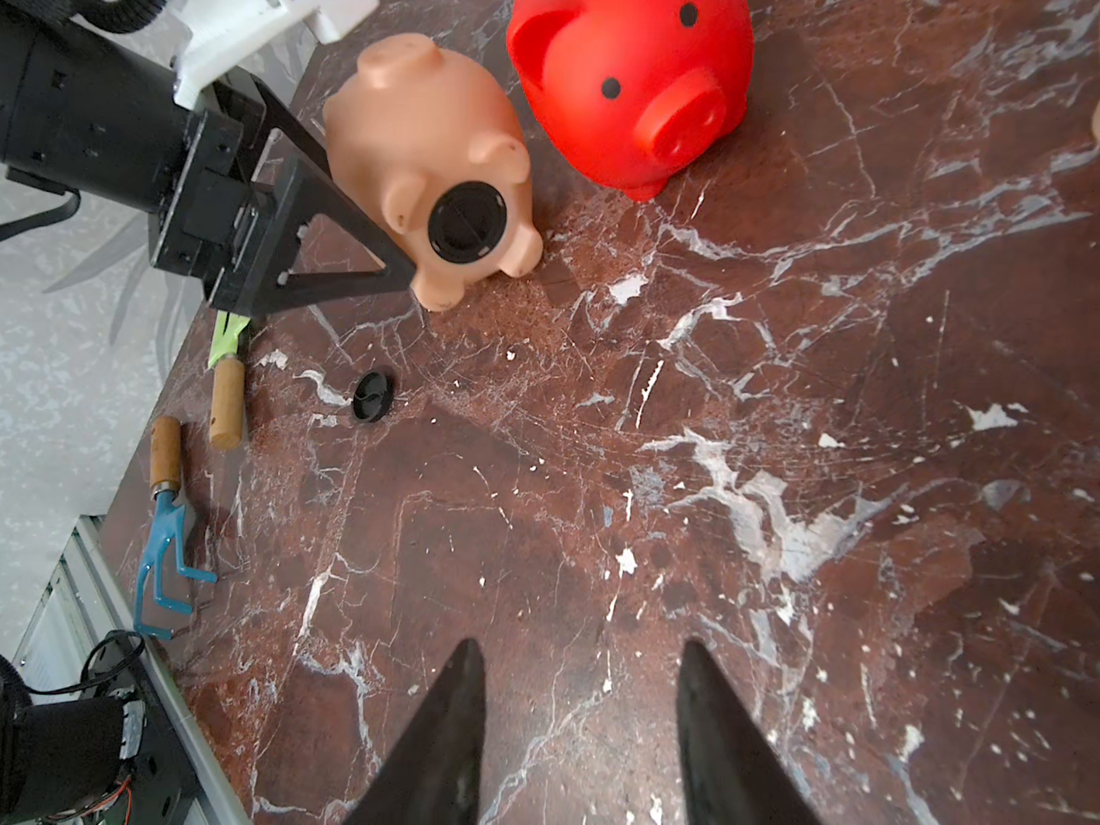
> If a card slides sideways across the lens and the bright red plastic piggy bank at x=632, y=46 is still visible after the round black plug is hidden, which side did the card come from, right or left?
left
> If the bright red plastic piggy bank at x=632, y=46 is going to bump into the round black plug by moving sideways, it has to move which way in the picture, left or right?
left
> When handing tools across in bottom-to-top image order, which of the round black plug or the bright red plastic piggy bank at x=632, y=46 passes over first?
the round black plug
